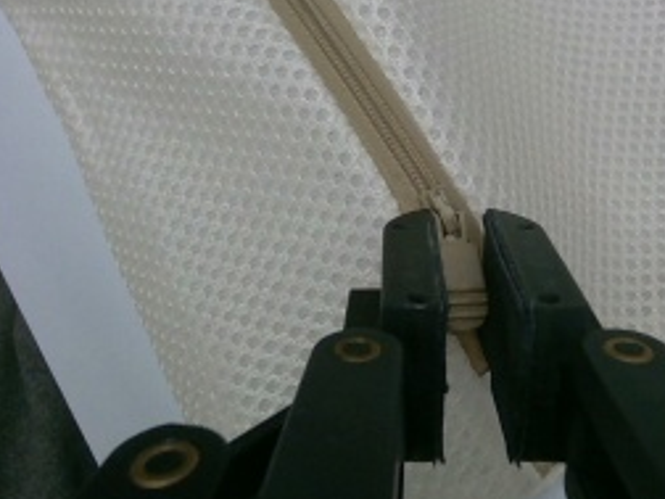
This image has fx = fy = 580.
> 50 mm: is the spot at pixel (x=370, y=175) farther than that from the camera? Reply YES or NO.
YES.
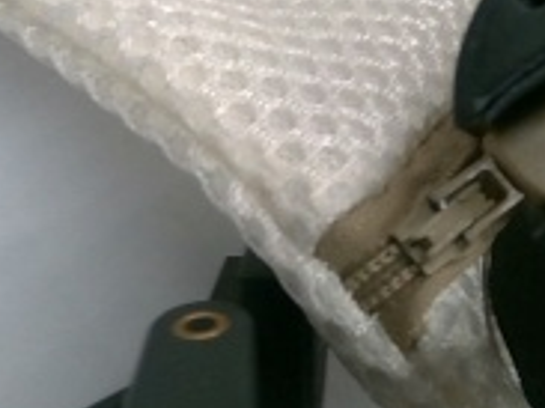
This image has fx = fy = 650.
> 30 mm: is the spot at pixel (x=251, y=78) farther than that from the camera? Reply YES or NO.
YES.
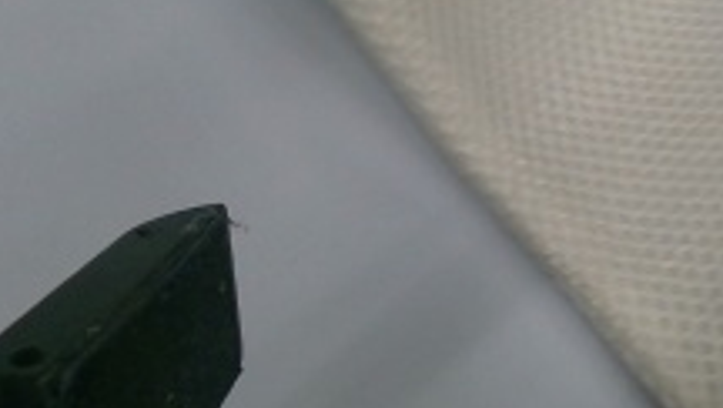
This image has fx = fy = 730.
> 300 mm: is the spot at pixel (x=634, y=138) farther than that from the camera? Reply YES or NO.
NO.
